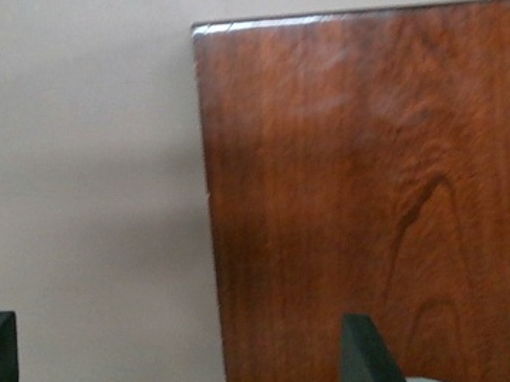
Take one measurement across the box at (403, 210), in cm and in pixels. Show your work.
Real size ≈ 25.9 cm
Edge pixels: (386, 9), (418, 373)
Size in the image = √((418 − 386)² + (373 − 9)²) = 365 px
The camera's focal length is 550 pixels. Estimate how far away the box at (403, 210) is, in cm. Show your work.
Distance from the camera = focal length × real size ÷ size in the image = 550 × 25.9 ÷ 365 = 39.0 cm
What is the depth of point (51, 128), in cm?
56.9
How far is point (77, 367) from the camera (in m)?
0.61
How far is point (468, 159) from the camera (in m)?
0.37
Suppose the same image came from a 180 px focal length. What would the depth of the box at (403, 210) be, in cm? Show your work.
Distance from the camera = focal length × real size ÷ size in the image = 180 × 25.9 ÷ 365 = 12.8 cm
